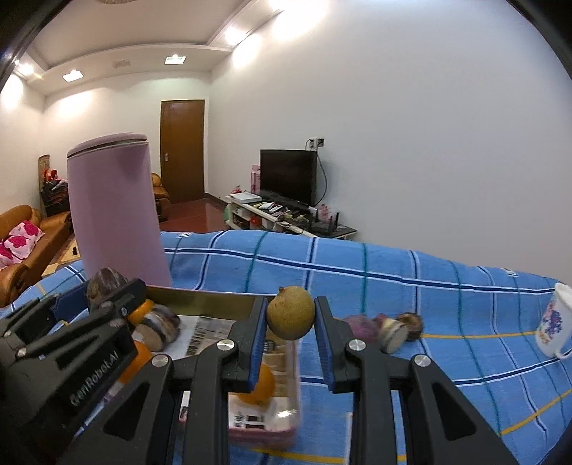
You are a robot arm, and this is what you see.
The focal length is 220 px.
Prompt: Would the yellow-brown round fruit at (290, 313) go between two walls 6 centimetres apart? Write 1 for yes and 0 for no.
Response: 1

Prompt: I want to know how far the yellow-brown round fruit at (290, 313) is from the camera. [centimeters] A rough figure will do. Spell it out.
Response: Ten centimetres.

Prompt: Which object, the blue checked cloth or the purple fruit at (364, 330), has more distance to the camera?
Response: The blue checked cloth.

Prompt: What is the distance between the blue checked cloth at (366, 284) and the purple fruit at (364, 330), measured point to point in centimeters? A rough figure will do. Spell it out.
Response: Eleven centimetres.

